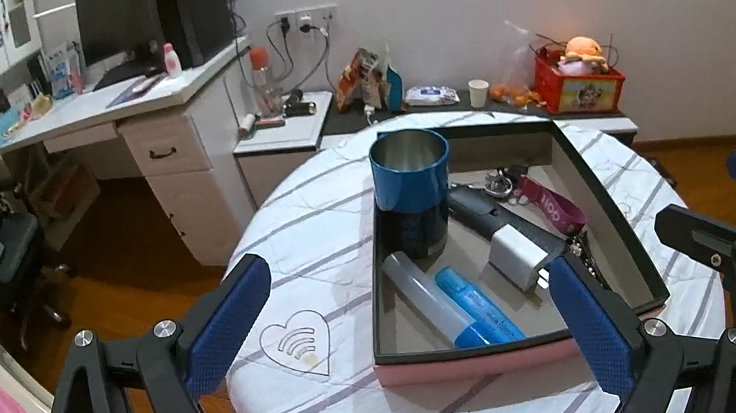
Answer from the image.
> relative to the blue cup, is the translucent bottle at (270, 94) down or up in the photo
up
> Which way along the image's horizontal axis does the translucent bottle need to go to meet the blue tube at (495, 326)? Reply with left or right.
right
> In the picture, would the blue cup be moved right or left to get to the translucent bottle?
left
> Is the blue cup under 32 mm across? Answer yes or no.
no
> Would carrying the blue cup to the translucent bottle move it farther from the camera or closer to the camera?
farther
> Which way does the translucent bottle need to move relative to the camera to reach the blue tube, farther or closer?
closer
